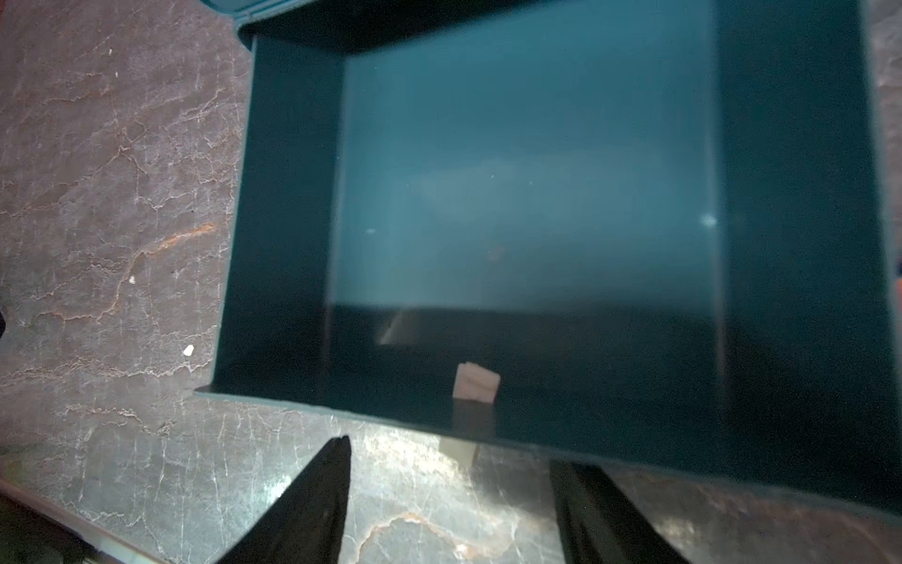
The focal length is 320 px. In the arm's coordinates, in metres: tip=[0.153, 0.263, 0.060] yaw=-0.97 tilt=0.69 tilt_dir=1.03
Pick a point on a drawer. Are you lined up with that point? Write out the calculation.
Drawer: pixel (512, 195)
Going straight down, the gripper lands at: (484, 415)
Gap right in the picture ≈ 0.015 m
Gap up in the picture ≈ 0.095 m
Picture right, in the arm's axes = (cos(yaw), sin(yaw)) = (cos(-0.97), sin(-0.97)) = (0.565, -0.825)
Picture up, in the arm's axes = (-sin(yaw), cos(yaw)) = (0.825, 0.565)
Move = gap right × picture right + gap up × picture up = 0.015 × (0.565, -0.825) + 0.095 × (0.825, 0.565) = (0.087, 0.041) m
Goal = tip + move = (0.153, 0.263) + (0.087, 0.041) = (0.240, 0.304) m
Length of the move = √(0.087² + 0.041²) = 0.096 m
Lined up (within 0.02 m)? 0.096 ≥ 0.02, so no
